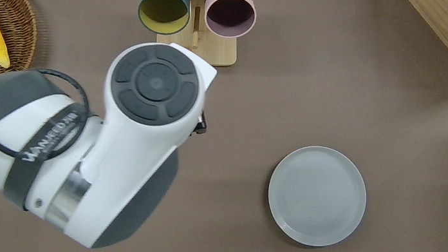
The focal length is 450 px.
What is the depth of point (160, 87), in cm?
33.8
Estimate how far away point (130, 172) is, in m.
0.35
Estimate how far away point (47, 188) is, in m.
0.35
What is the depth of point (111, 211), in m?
0.35
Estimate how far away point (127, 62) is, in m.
0.34
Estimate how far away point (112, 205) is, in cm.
34.7
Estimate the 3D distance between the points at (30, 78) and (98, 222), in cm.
13.2
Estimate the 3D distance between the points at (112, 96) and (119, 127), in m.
0.02
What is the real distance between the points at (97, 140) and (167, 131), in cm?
5.6
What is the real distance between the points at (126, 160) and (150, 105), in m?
0.05
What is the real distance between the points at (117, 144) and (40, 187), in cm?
7.2
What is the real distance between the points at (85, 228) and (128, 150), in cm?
7.4
